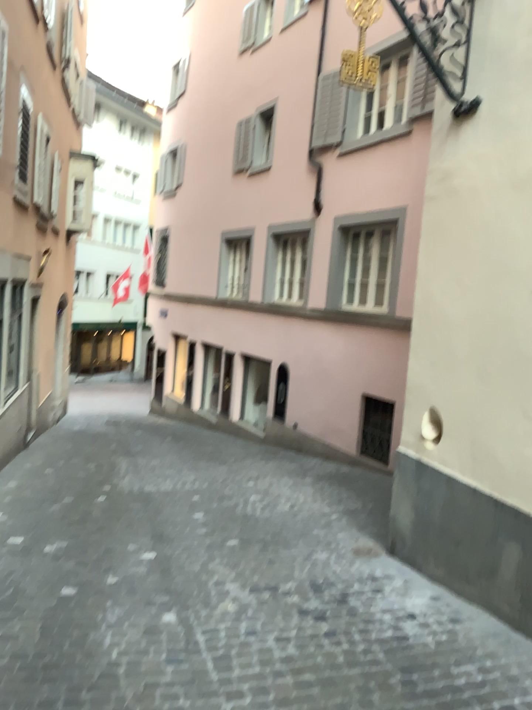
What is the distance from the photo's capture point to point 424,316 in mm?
4660

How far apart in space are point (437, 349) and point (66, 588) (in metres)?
3.12

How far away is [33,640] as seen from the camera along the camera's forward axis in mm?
3201

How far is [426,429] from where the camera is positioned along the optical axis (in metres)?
4.51

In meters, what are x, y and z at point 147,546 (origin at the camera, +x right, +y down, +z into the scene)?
(-0.98, 1.57, 4.80)

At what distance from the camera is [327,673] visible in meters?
3.01

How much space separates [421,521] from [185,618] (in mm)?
1935

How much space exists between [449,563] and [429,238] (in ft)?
7.86

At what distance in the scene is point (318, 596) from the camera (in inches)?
156

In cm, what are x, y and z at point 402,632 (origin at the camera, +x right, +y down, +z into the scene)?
(80, 165, 351)

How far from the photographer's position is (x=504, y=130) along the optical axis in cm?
382

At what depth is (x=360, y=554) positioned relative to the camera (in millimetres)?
4754

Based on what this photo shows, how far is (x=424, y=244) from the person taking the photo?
4613 mm

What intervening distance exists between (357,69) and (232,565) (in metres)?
3.70

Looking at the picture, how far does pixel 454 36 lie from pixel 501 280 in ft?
6.09

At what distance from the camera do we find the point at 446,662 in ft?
10.3

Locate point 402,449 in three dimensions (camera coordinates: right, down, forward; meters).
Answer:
(1.10, 0.79, 4.83)

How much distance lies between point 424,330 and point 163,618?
280 centimetres
